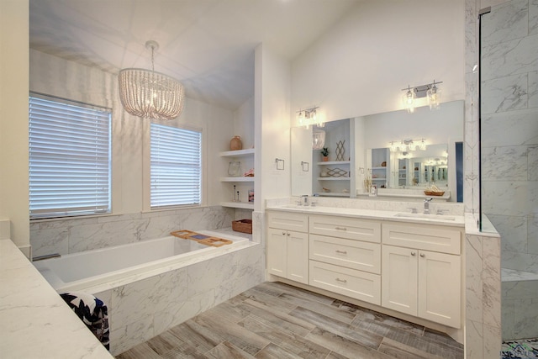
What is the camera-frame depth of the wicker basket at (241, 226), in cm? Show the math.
Edges: (231, 226), (252, 226)
Actual span across the view ≈ 30.6 cm
Span in pixels = 252 − 231 = 21 px
Focal length ≈ 250 px
Depth = focal length × actual span / span in pixels = 250 × 30.6 / 21 = 364.3 cm
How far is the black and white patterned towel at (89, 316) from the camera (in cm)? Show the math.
Edges: (60, 293), (109, 350)
Actual span across the view ≈ 30.2 cm
Span in pixels = √((109 − 60)² + (350 − 293)²) = 75 px
Depth = focal length × actual span / span in pixels = 250 × 30.2 / 75 = 100.7 cm
